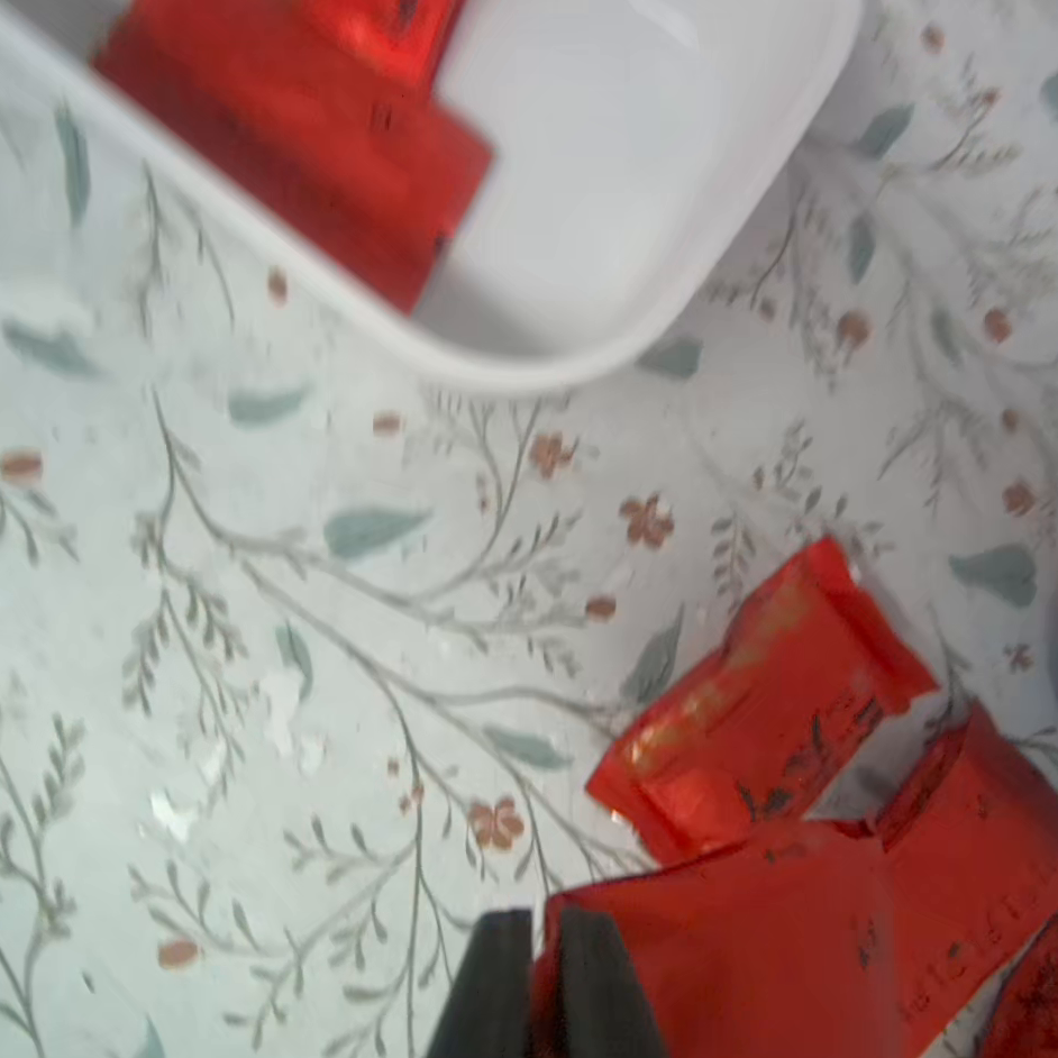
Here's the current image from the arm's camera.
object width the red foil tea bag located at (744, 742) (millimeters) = 49
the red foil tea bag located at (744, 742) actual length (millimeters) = 92
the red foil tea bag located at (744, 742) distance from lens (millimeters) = 209
